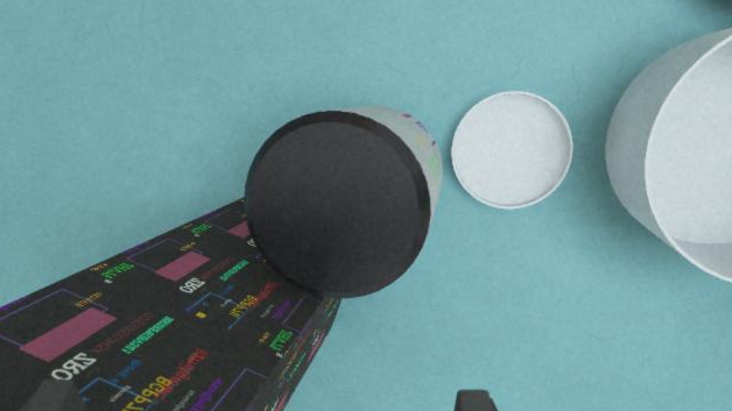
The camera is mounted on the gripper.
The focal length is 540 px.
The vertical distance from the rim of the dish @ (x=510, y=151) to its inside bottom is 0.3 inches.
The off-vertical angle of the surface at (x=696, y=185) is 90 deg.
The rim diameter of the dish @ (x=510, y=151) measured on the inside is 2.3 inches.
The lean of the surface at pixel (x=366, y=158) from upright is 90 deg.
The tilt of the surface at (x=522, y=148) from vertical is 90 deg.
